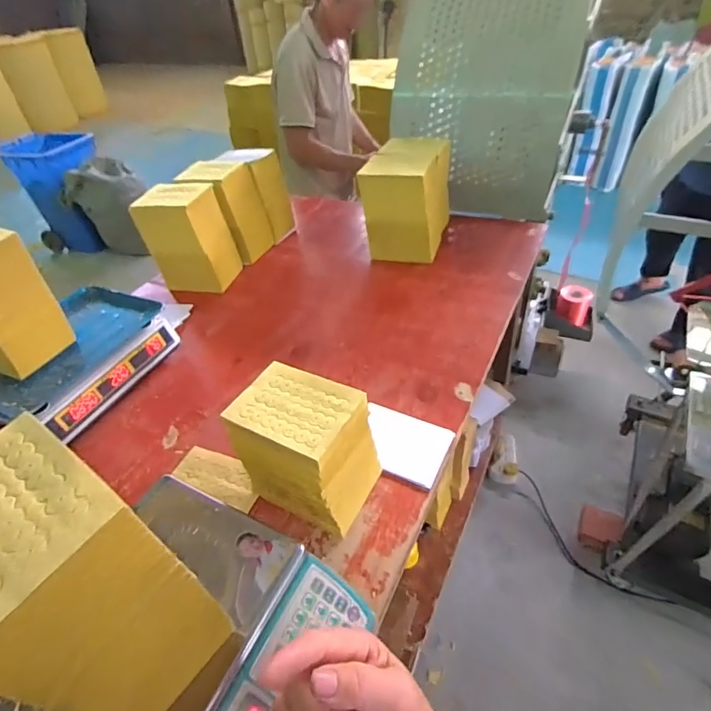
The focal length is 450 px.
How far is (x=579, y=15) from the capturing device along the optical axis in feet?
3.420

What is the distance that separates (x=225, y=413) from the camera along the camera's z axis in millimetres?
593

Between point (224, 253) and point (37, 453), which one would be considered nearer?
point (37, 453)

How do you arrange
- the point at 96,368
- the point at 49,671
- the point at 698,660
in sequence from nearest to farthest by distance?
the point at 49,671 → the point at 96,368 → the point at 698,660

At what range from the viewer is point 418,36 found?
112.8 centimetres

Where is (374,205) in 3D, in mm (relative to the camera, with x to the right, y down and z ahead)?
(45, -356, 1046)

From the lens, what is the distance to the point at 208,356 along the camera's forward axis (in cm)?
90.3

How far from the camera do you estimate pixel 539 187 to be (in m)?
1.220

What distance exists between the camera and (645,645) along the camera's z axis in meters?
1.219

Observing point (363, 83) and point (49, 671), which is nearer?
point (49, 671)

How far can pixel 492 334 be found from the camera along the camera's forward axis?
0.872m

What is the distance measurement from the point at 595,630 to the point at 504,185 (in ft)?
4.113

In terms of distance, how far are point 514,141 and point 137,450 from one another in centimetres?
116.8

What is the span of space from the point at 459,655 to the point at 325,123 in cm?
167.3

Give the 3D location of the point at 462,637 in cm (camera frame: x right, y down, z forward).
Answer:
(30.0, 78.2, 128.3)

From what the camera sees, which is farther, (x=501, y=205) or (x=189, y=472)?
(x=501, y=205)

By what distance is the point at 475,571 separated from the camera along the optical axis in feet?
4.540

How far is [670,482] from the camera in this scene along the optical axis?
114.3 cm

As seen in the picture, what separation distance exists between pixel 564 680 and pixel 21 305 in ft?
4.960

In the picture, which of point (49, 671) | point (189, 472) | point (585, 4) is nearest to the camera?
point (49, 671)

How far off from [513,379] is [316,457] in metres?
1.644

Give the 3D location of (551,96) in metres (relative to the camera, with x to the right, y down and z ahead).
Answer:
(0.497, -0.656, 1.112)

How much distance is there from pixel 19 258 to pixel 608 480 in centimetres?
177.7
